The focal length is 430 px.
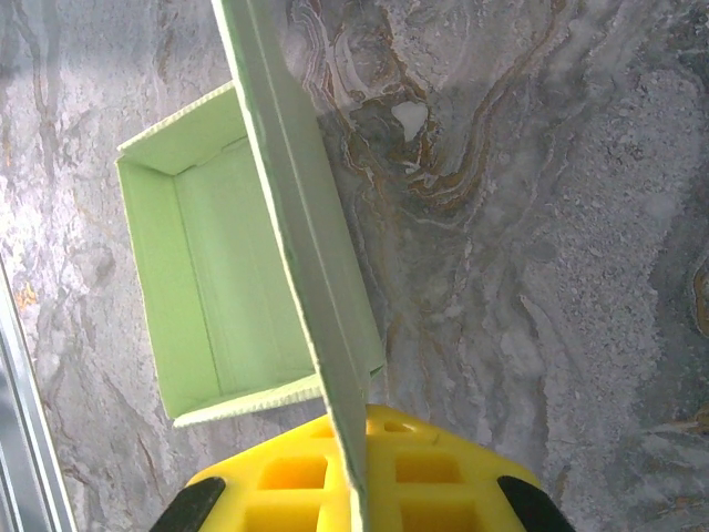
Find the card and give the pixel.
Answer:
(300, 232)

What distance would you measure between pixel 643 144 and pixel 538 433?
145 millimetres

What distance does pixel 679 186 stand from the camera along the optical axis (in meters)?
0.196

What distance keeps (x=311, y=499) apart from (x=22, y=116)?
0.368m

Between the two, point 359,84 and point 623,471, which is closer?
point 623,471

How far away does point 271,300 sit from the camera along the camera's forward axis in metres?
0.244

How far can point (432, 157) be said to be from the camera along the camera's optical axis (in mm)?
227

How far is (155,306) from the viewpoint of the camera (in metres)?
0.226

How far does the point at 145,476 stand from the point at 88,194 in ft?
0.603

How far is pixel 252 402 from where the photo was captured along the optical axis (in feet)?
0.652

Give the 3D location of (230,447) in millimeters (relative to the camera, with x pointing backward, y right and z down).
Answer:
(-244, -71, 102)

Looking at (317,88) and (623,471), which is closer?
(623,471)

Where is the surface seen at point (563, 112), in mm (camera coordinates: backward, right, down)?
(-211, 102, -76)

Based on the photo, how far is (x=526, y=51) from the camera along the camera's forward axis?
0.218 m

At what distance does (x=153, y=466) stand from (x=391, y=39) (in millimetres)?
283

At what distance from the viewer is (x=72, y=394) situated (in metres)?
0.276

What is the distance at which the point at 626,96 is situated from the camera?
205 millimetres

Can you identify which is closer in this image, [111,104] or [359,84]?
[359,84]
